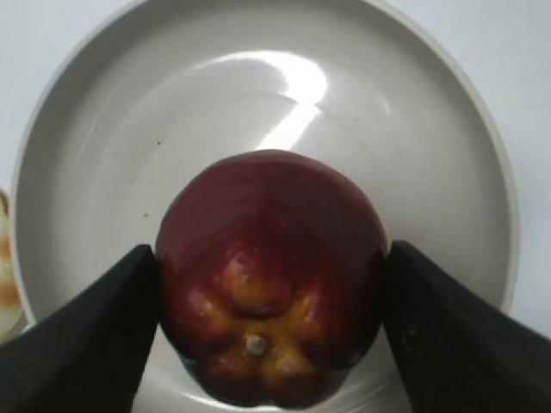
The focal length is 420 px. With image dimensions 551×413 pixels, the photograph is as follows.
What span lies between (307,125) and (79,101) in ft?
0.362

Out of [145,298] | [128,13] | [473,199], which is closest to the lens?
[145,298]

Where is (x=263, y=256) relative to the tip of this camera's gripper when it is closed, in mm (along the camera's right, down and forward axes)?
(-2, -11, -26)

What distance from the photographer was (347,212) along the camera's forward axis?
11.5cm

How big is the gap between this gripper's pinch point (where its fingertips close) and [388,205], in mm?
74

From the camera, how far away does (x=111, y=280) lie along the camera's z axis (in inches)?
3.79

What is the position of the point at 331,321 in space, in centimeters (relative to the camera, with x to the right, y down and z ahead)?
(1.2, 2.9, 9.5)

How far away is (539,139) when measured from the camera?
0.172 meters

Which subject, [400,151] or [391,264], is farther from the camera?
[400,151]

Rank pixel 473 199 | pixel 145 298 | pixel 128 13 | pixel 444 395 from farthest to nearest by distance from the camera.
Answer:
pixel 128 13
pixel 473 199
pixel 145 298
pixel 444 395

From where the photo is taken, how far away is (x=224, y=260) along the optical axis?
96mm

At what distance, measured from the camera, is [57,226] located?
8.20 inches

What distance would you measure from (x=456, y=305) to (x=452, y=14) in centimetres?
13.8

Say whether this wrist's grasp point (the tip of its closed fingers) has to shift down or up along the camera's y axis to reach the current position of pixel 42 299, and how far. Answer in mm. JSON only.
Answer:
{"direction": "down", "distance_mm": 24}

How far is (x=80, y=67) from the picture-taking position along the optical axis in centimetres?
19.8

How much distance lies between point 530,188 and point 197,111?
14.7 cm

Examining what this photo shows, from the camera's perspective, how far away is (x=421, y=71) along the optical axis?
0.170 meters

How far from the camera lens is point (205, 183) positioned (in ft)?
0.390

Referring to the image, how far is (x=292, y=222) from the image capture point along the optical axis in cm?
10.2

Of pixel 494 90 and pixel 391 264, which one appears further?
pixel 494 90

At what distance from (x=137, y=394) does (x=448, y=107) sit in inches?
7.12

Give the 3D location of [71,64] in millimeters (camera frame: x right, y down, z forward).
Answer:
(-94, -58, 195)

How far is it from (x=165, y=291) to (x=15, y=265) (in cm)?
12.9

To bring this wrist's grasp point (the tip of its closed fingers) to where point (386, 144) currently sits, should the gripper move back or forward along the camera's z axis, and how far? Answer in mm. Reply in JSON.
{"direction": "forward", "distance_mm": 53}

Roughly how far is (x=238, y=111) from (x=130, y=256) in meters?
0.100

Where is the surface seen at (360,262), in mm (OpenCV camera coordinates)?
(21, 18, 107)
